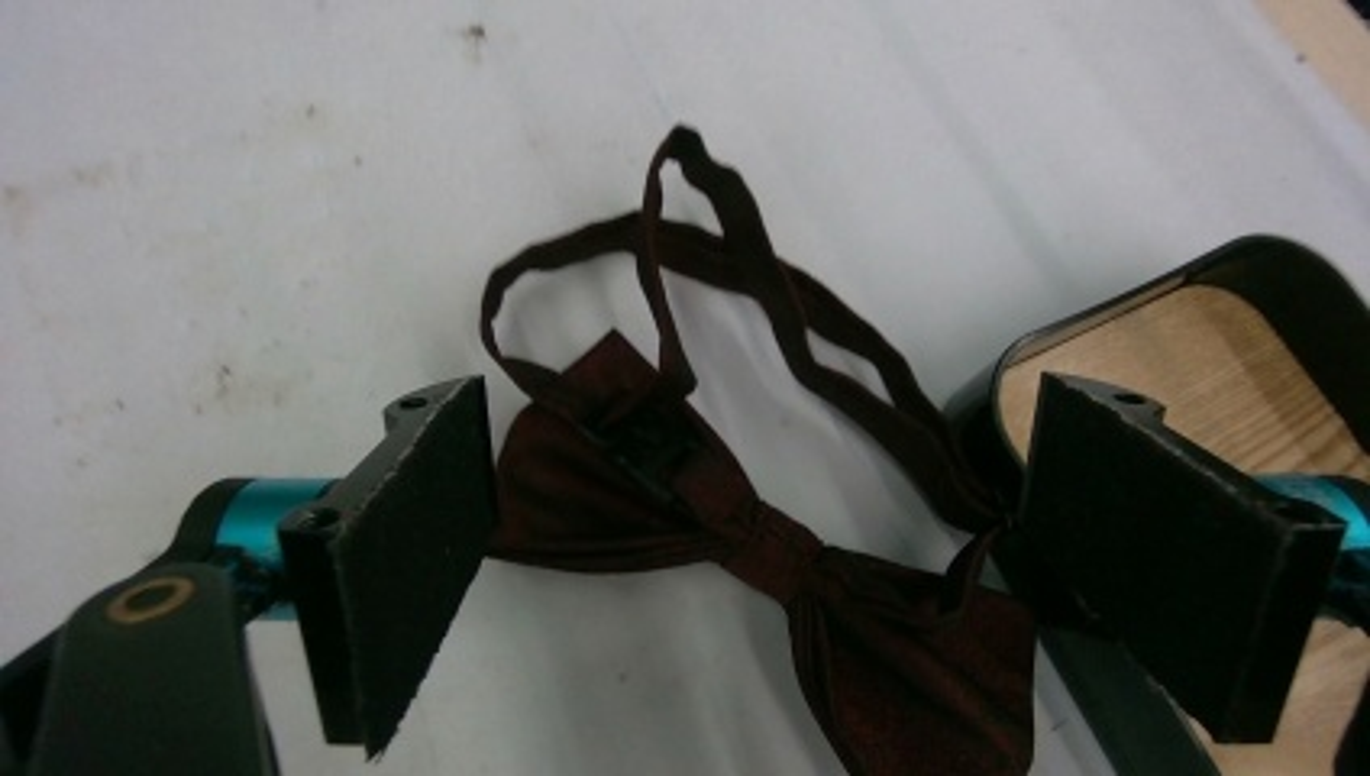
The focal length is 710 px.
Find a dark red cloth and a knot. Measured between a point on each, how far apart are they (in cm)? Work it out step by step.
Dark red cloth: at (631, 496), depth ≈ 14.0 cm
Knot: at (777, 548), depth ≈ 13.9 cm
Gap in the image plane ≈ 3.0 cm
Depth gap = 14.0 − 13.9 = 0.1 cm
Straight-line distance = √(gap in the image plane² + depth gap²) = √(3.0² + 0.1²) = 3.0 cm
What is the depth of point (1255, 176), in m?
0.208
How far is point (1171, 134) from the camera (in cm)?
21.0
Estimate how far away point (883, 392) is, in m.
0.171
